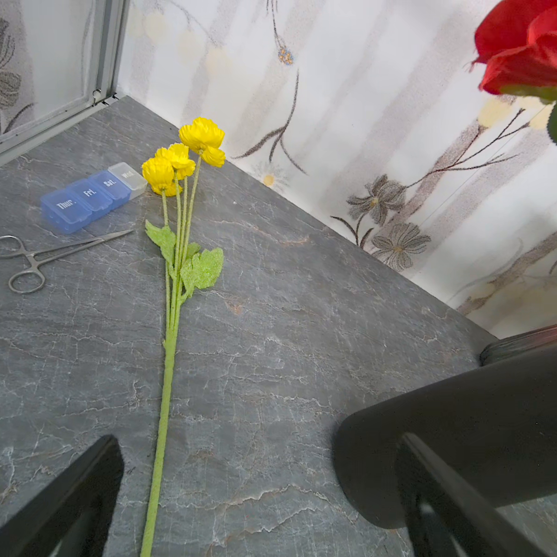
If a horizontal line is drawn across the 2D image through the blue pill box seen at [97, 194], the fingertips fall below it.
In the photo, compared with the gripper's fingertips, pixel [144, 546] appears lower.
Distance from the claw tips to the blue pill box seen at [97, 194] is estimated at 31.4 centimeters.
